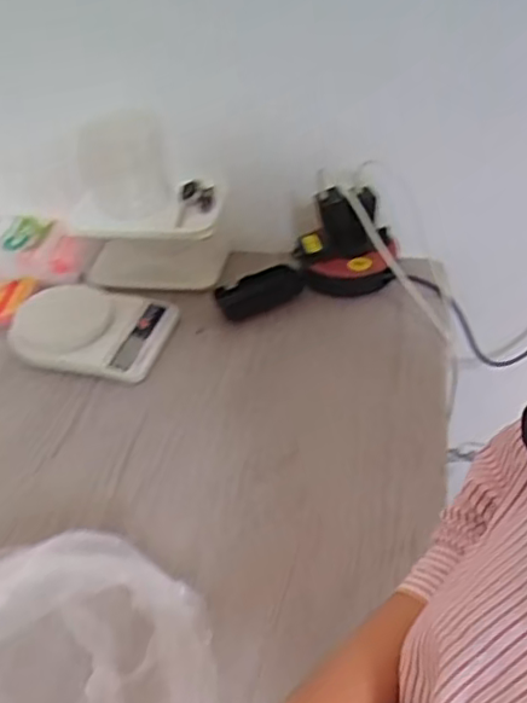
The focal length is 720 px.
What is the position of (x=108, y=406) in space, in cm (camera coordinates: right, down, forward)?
(-16.4, 5.8, 75.6)

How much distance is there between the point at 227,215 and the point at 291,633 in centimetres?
49.3

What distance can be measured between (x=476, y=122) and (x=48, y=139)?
470 millimetres

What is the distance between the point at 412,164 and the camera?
82.9cm

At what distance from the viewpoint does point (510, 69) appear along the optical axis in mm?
796

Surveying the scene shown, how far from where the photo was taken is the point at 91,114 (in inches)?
29.20

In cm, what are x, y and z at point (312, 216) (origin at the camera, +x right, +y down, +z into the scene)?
(6.3, -17.3, 93.8)

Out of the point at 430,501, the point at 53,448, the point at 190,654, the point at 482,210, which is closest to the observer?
the point at 190,654

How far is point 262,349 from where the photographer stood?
80.4 centimetres

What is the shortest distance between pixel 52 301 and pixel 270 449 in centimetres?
32.4

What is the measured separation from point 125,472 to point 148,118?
400 millimetres

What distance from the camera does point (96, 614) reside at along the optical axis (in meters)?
0.545

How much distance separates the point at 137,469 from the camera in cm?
68.8

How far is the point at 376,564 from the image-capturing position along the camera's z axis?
0.602m

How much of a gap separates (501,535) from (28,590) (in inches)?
11.25

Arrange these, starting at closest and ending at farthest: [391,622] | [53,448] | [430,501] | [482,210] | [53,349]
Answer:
[391,622] < [430,501] < [53,448] < [53,349] < [482,210]

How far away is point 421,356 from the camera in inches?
31.12

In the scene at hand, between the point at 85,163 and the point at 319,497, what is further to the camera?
the point at 85,163

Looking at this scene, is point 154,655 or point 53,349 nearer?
point 154,655

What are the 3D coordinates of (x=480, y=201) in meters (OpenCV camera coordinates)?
(0.264, -0.183, 0.892)

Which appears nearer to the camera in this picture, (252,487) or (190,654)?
(190,654)

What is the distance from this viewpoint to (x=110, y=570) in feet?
1.578

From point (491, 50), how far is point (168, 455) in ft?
1.759
